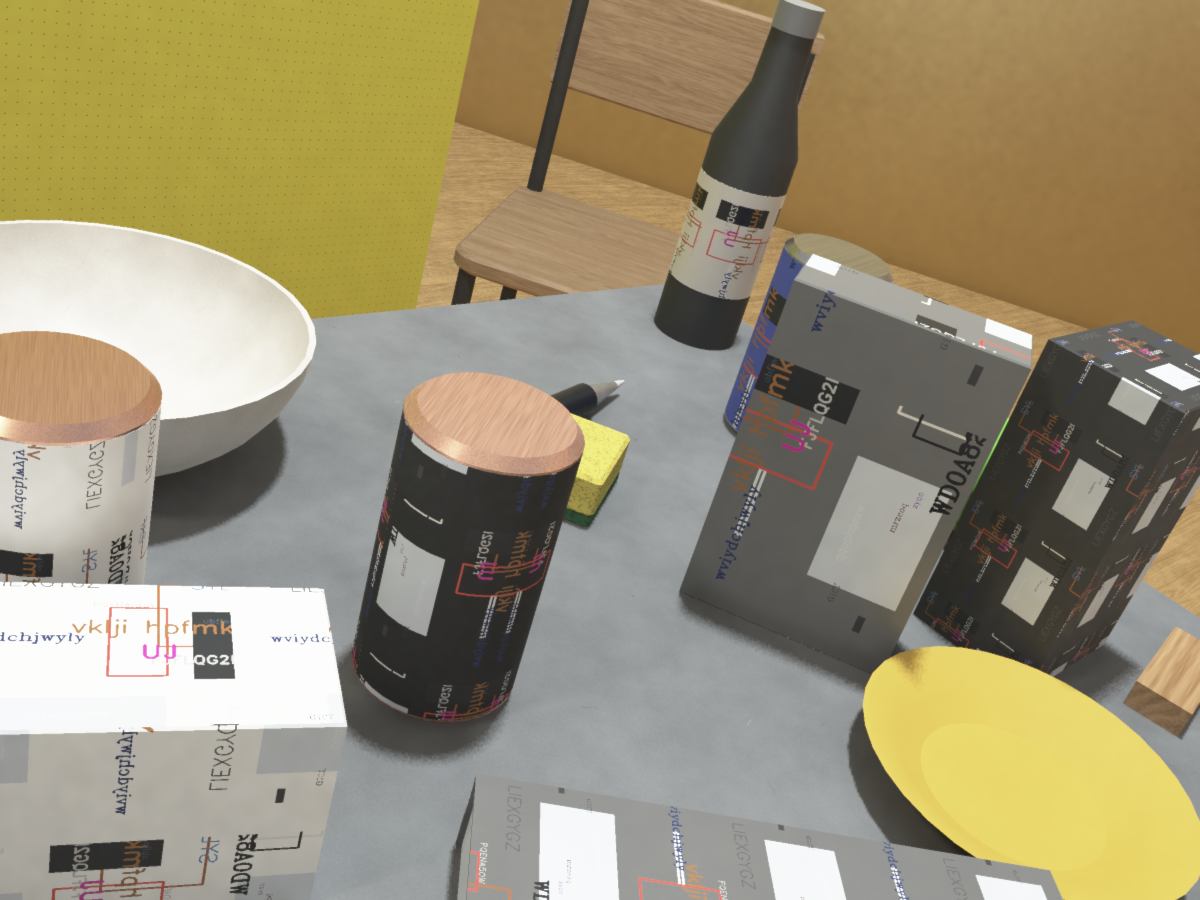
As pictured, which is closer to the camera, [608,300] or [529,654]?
[529,654]

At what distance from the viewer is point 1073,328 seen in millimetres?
3846

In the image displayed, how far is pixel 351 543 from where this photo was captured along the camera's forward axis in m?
0.545

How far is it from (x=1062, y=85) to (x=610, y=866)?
368.8 centimetres

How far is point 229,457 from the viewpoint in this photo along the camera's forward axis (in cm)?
57.8

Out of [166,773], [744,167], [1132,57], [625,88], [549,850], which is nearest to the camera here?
[166,773]

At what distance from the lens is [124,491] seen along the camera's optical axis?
377 mm

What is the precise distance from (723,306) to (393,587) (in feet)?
1.467

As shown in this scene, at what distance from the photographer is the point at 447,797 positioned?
1.417ft

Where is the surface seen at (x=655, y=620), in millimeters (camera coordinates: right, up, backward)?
(26, -79, -556)

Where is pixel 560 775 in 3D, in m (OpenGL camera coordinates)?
(-0.015, -0.123, -0.456)

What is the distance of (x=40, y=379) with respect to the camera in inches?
14.56

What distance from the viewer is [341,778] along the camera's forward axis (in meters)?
0.426

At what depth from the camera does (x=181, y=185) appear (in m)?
0.992

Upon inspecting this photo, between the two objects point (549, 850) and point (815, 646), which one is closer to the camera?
point (549, 850)

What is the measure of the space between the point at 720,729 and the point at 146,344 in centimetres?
35.2

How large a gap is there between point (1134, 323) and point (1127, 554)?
116mm
